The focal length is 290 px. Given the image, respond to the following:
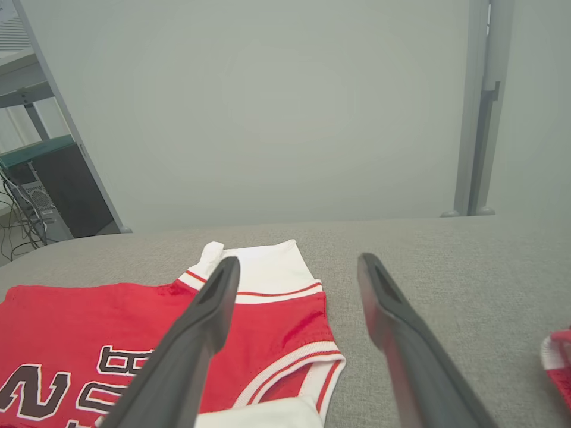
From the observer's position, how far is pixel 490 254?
0.953 ft

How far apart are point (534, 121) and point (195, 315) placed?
2.323ft

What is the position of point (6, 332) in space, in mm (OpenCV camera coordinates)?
(-302, 128, 303)

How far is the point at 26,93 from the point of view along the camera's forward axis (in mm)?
1253

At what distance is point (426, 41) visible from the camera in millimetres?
546

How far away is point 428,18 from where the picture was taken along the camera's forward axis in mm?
530

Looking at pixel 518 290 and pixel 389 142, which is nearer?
pixel 518 290

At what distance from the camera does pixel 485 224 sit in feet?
1.14

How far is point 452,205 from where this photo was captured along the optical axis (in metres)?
0.67

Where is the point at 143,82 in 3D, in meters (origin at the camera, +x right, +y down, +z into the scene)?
(-0.325, -0.299, 0.696)

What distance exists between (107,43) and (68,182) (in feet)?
2.85

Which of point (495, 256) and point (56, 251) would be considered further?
point (56, 251)

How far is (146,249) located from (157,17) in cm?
49.1

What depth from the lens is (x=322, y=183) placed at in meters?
0.71

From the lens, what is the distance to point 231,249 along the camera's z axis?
0.40 m

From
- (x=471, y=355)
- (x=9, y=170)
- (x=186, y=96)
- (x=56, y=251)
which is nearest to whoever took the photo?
(x=471, y=355)

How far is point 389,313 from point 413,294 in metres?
0.20

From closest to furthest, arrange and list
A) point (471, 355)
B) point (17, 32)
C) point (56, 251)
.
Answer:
point (471, 355)
point (56, 251)
point (17, 32)

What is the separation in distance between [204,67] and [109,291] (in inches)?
20.23

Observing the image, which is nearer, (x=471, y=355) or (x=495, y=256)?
(x=471, y=355)

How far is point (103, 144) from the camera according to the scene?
2.600 feet

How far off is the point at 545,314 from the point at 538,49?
1.684ft

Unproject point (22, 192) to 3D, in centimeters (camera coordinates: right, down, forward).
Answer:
(-102.7, -8.5, 115.2)
